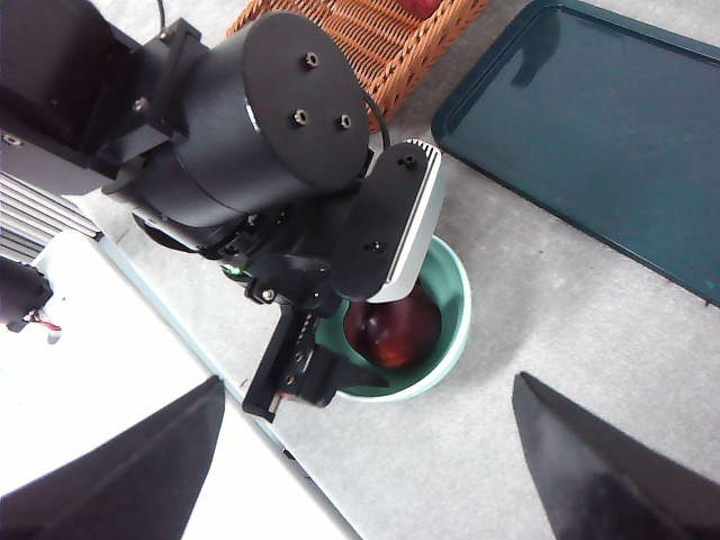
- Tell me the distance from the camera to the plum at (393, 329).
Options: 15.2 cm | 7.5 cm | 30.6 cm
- 30.6 cm
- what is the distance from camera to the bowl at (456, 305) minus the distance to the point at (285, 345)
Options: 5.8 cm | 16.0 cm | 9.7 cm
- 5.8 cm
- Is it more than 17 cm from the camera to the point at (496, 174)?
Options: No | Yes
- Yes
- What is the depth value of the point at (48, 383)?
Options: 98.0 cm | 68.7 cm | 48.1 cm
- 48.1 cm
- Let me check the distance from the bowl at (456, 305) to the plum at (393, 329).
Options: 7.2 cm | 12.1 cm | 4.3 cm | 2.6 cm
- 4.3 cm
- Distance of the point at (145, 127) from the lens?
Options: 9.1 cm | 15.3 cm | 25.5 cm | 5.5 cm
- 15.3 cm
